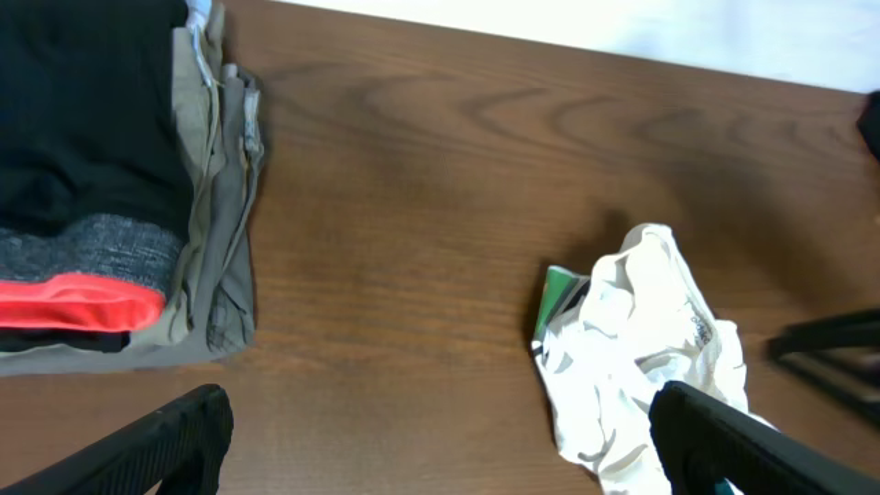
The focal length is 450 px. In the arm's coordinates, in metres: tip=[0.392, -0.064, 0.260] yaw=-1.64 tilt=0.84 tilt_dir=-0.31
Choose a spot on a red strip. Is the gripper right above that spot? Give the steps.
Red strip: at (92, 303)
Spot straight below the gripper: (349, 408)
Offset right in the picture: about -0.157 m
Offset up in the picture: about 0.055 m
Picture right, in the arm's axes = (cos(yaw), sin(yaw)) = (cos(-1.64), sin(-1.64)) = (-0.069, -0.998)
Picture up, in the arm's axes = (-sin(yaw), cos(yaw)) = (0.998, -0.069)
Move = offset right * picture right + offset up * picture up = -0.157 * (-0.069, -0.998) + 0.055 * (0.998, -0.069) = (0.066, 0.153) m
Goal = tip + move = (0.392, -0.064) + (0.066, 0.153) = (0.458, 0.089) m
Distance to move = sqrt(0.066^2 + 0.153^2) = 0.167 m
Lined up (within 0.02 m)? 0.167 >= 0.02, so no
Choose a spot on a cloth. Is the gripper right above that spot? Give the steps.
Cloth: at (630, 334)
Spot straight below the gripper: (349, 408)
Offset right in the picture: about 0.214 m
Offset up in the picture: about 0.057 m
Picture right, in the arm's axes = (cos(yaw), sin(yaw)) = (cos(-1.64), sin(-1.64)) = (-0.069, -0.998)
Picture up, in the arm's axes = (-sin(yaw), cos(yaw)) = (0.998, -0.069)
Move = offset right * picture right + offset up * picture up = 0.214 * (-0.069, -0.998) + 0.057 * (0.998, -0.069) = (0.042, -0.218) m
Goal = tip + move = (0.392, -0.064) + (0.042, -0.218) = (0.434, -0.282) m
Distance to move = sqrt(0.042^2 + (-0.218)^2) = 0.222 m
Lined up (within 0.02 m)? 0.222 >= 0.02, so no
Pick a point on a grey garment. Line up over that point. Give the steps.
Grey garment: at (217, 337)
Spot straight below the gripper: (349, 408)
Offset right in the picture: about -0.097 m
Offset up in the picture: about 0.046 m
Picture right, in the arm's axes = (cos(yaw), sin(yaw)) = (cos(-1.64), sin(-1.64)) = (-0.069, -0.998)
Picture up, in the arm's axes = (-sin(yaw), cos(yaw)) = (0.998, -0.069)
Move = offset right * picture right + offset up * picture up = -0.097 * (-0.069, -0.998) + 0.046 * (0.998, -0.069) = (0.053, 0.094) m
Goal = tip + move = (0.392, -0.064) + (0.053, 0.094) = (0.445, 0.030) m
Distance to move = sqrt(0.053^2 + 0.094^2) = 0.108 m
Already lined up (within 0.02 m)? 0.108 >= 0.02, so no
